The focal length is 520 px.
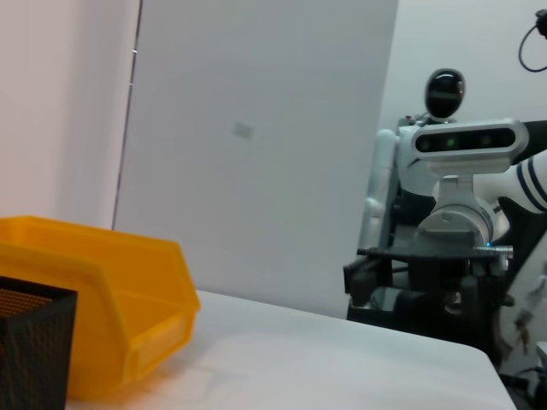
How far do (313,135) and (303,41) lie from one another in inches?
5.48

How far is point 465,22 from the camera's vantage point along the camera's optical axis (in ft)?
7.745

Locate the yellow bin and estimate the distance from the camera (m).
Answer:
(102, 300), 0.397 m

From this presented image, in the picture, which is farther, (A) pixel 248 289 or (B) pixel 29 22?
(A) pixel 248 289

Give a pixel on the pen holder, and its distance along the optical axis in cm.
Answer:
(26,341), 30.6 cm

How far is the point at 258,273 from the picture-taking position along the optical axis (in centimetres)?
81.1

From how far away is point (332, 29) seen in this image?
0.769 meters

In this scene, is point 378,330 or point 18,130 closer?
point 18,130

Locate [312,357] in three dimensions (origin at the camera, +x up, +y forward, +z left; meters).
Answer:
(-0.172, 0.595, -0.051)

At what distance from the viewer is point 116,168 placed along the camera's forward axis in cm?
83.8

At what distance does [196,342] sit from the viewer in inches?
23.29

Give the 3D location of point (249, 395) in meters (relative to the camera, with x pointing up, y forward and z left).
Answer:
(-0.172, 0.476, 0.016)

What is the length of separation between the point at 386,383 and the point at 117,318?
30.4 cm

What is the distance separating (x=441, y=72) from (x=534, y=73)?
582mm

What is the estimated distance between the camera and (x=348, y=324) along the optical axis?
74.7cm

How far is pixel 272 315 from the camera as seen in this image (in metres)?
0.733

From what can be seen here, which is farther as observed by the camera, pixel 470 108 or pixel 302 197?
pixel 470 108

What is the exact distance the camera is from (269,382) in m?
0.510

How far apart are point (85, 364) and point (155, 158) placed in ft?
1.524
